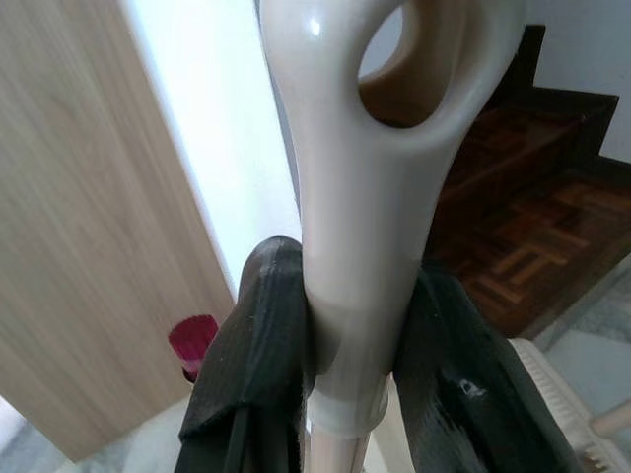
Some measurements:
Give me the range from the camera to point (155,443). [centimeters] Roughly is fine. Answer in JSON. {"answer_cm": 93}
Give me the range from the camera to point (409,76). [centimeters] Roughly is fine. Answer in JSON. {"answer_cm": 6}
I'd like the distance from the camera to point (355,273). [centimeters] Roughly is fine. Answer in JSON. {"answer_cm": 7}
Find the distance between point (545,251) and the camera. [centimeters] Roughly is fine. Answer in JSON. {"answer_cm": 93}
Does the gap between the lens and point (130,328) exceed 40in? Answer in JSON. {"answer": false}
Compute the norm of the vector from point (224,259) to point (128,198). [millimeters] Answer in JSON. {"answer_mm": 212}
